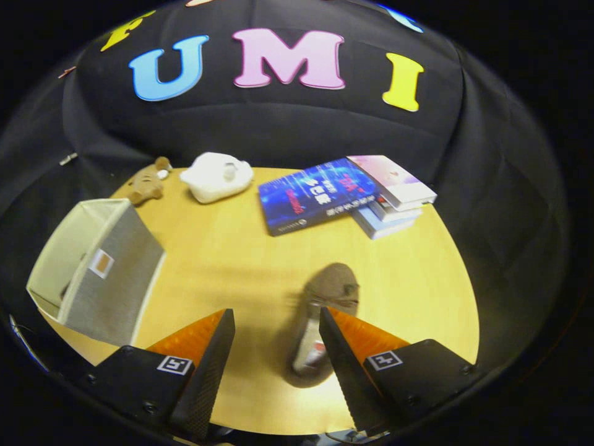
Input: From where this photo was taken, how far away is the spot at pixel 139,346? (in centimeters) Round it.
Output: 21 centimeters from the camera.
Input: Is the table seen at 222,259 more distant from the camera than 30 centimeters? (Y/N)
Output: Y
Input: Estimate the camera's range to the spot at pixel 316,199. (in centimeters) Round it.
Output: 44 centimeters from the camera.
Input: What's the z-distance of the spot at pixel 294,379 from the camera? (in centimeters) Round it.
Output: Looks like 20 centimeters.
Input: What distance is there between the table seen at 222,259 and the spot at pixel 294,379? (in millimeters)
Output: About 288 millimeters.
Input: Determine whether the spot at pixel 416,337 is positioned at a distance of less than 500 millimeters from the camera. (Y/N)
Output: Y
